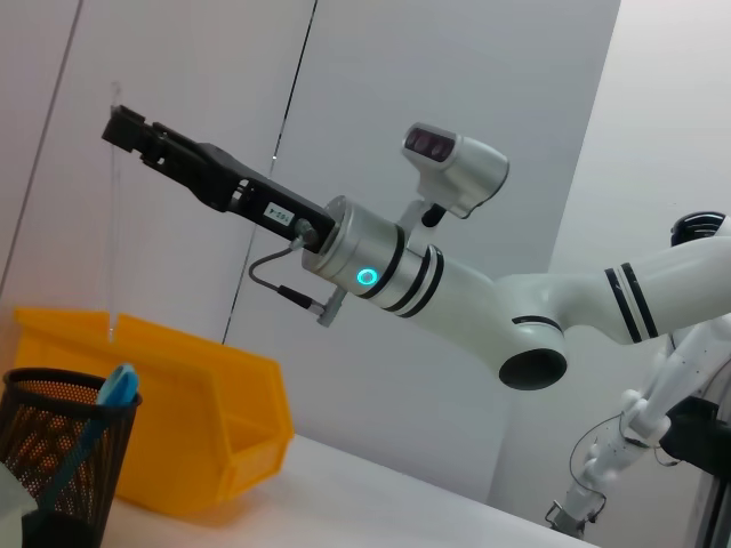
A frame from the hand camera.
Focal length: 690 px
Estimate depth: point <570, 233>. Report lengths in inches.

94.9 inches from the camera.

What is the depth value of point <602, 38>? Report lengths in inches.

Looks like 35.3 inches.

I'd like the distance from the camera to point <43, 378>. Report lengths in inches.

Roughly 18.3 inches from the viewpoint.

